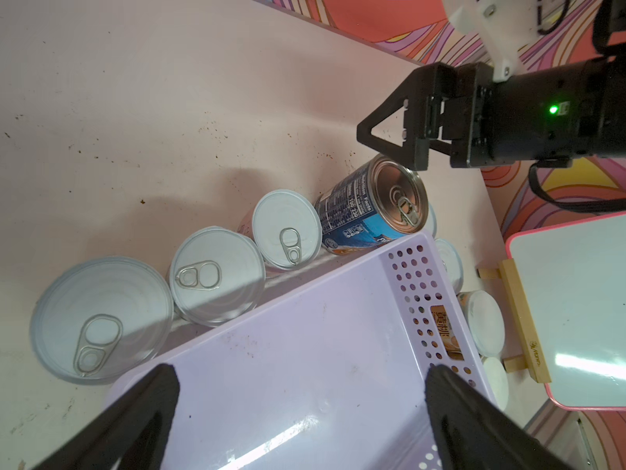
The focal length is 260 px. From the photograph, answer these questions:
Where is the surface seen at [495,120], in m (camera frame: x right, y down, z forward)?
(0.132, -0.078, 0.197)

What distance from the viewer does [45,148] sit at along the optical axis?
211 mm

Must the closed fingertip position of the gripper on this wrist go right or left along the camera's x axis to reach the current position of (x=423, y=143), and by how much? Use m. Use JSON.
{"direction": "right", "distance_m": 0.090}

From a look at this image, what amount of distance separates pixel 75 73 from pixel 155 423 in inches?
12.10

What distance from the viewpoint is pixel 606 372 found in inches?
17.24

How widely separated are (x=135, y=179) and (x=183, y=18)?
0.212 metres

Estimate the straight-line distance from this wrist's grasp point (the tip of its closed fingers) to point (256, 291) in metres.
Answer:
0.133

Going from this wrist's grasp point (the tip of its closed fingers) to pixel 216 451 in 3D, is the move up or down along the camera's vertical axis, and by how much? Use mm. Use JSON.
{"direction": "down", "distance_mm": 129}

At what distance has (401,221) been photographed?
270 millimetres

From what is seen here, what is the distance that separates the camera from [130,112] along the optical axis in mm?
254

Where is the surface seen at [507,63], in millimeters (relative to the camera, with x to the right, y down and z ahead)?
(138, -114, 192)

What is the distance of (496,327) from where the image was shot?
353 millimetres

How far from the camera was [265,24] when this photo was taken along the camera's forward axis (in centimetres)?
38.4

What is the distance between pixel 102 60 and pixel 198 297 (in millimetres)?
249

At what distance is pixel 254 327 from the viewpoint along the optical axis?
0.271 meters

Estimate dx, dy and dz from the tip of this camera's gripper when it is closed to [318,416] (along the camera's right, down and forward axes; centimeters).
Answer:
(1.0, 13.5, 19.1)

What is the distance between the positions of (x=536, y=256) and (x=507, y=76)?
0.401m

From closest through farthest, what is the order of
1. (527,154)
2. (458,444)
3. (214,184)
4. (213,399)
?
(458,444), (527,154), (213,399), (214,184)

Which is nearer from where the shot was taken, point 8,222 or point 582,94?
point 582,94

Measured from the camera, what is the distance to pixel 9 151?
19.9cm

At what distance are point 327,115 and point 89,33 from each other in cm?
29.4

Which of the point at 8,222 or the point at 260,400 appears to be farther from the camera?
the point at 260,400

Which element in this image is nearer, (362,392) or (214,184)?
(214,184)

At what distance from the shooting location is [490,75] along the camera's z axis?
19.4 cm

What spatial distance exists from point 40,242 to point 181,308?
128 mm

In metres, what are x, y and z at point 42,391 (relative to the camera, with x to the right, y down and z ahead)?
(-0.195, 0.105, 0.180)

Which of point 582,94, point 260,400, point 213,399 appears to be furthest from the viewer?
point 260,400
